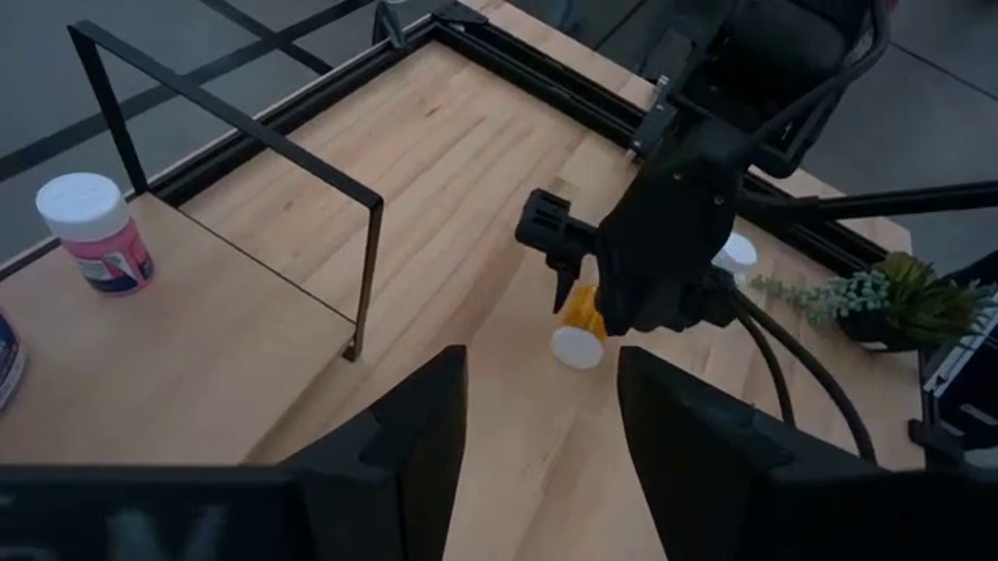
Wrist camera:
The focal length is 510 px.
Relative to the fingertips, is the ribbed white cap at (736, 257) or the bottle at (81, 203) nearer? Answer: The bottle.
